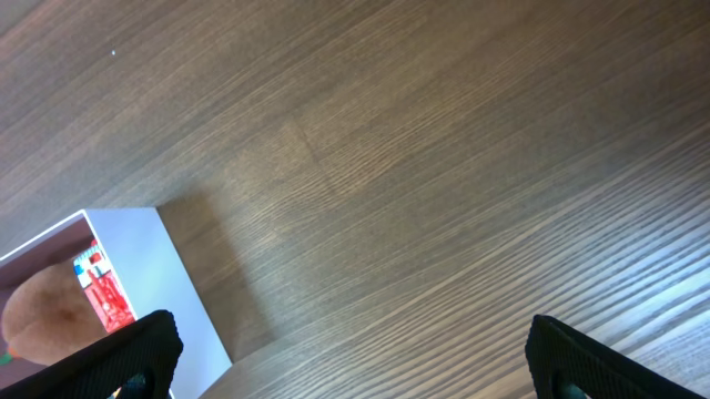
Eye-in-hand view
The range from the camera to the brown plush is 13in.
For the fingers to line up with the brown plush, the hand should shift 11in to the left.
